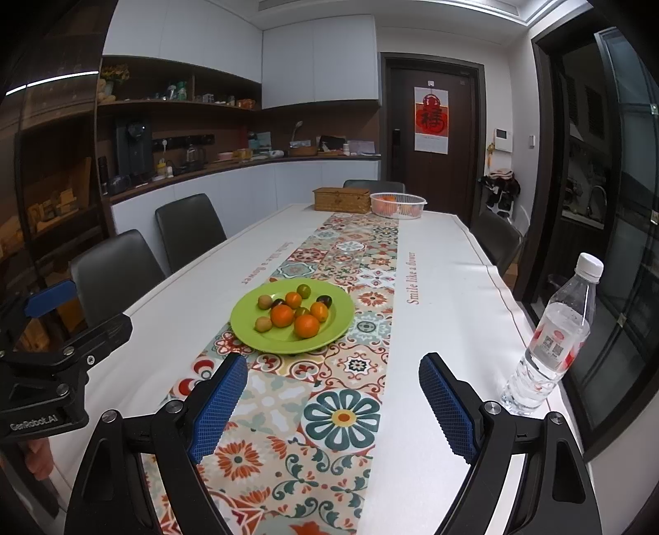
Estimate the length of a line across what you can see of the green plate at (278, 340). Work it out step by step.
Real size ~ 21.6 cm
Edge pixels: (230, 322), (354, 310)
Size in the image = sqrt((354 - 230)**2 + (322 - 310)**2) = 125 px
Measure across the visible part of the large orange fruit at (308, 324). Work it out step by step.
Real size ~ 4.0 cm
Edge pixels: (294, 329), (319, 322)
Size in the image = sqrt((319 - 294)**2 + (329 - 322)**2) = 26 px
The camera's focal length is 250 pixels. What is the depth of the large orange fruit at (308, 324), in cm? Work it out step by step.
Depth = focal length * real size / size in the image = 250 * 4.0 / 26 = 38.5 cm
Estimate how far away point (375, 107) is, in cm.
182.5
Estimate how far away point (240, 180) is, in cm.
157.7
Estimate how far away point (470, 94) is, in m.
1.65
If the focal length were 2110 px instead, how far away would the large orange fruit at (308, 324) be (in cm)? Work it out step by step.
Depth = focal length * real size / size in the image = 2110 * 4.0 / 26 = 324.6 cm
